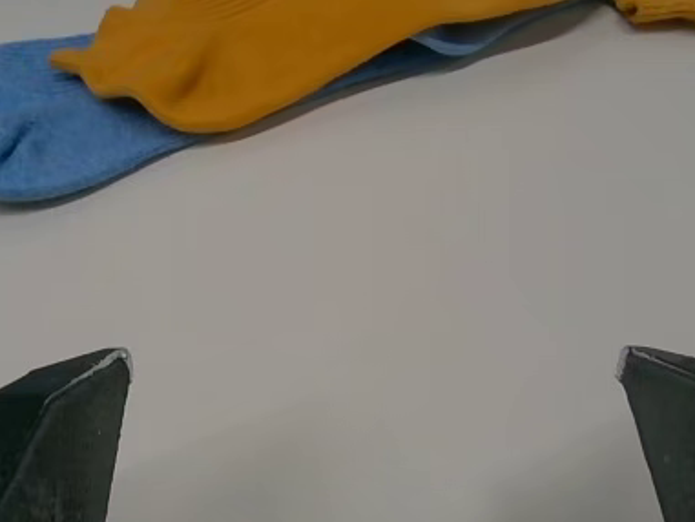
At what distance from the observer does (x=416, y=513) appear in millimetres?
125

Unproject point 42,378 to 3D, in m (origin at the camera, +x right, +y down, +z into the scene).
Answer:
(-0.035, 0.014, 0.081)

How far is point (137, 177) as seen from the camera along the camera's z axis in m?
0.208

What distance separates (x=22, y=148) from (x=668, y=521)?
7.41 inches

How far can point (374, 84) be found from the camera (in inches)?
9.62

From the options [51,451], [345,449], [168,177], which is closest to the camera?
[51,451]

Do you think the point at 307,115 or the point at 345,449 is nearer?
the point at 345,449

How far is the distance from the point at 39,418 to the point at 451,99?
0.190 meters

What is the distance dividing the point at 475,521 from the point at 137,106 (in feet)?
0.534

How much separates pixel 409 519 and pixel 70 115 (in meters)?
0.164

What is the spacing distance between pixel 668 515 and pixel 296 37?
0.601 feet

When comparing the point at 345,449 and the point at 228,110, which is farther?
the point at 228,110

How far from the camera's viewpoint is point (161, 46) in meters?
0.228

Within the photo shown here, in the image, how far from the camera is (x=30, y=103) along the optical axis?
22.5 cm

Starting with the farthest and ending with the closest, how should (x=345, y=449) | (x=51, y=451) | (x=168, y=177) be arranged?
1. (x=168, y=177)
2. (x=345, y=449)
3. (x=51, y=451)

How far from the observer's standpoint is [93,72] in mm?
224

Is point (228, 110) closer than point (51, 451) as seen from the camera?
No

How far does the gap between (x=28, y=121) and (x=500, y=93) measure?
0.147 meters

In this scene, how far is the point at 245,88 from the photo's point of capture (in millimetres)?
223

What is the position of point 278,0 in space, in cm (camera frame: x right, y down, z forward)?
(-2.3, -8.5, 24.1)

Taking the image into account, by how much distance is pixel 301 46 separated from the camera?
22.9cm

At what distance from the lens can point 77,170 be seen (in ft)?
0.661

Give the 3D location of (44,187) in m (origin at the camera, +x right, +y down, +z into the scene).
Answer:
(-0.083, -0.020, 0.194)
